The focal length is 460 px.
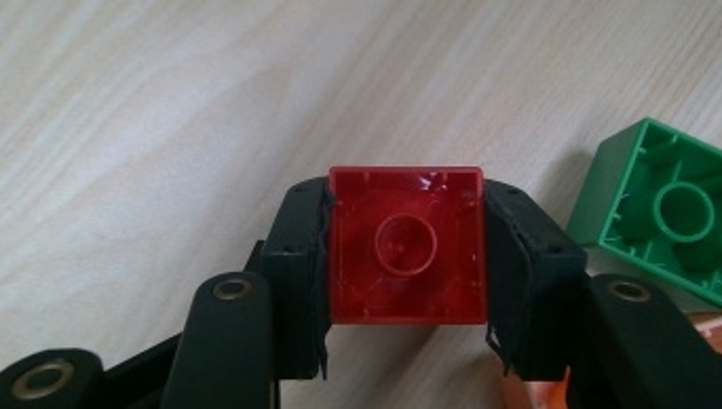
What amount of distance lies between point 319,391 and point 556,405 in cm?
5.8

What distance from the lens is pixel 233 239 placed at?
120 millimetres

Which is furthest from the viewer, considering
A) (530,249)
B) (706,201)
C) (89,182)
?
(89,182)

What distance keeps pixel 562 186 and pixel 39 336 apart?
14.1 cm

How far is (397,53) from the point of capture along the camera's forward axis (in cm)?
12.8

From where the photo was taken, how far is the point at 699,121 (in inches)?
4.95

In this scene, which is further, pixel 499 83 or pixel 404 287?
pixel 499 83

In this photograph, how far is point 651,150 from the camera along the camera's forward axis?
0.104 metres

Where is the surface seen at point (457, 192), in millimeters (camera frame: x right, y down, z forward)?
(19, -2, 89)

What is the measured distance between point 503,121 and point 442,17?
0.114 ft

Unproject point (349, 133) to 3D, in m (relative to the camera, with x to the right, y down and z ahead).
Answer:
(-0.003, -0.019, 0.125)

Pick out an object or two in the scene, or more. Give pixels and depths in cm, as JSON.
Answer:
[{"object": "green brick", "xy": [704, 226], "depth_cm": 9.8}, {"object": "wooden table", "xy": [127, 100], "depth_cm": 12.6}, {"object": "translucent red brick", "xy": [404, 279], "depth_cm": 8.7}]

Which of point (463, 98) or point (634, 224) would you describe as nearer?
point (634, 224)

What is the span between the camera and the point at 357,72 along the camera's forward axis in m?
0.127

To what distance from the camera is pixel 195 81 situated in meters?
0.127

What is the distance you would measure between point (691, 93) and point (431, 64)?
0.074 meters

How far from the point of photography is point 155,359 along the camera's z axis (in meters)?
0.068

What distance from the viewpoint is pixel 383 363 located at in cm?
11.6
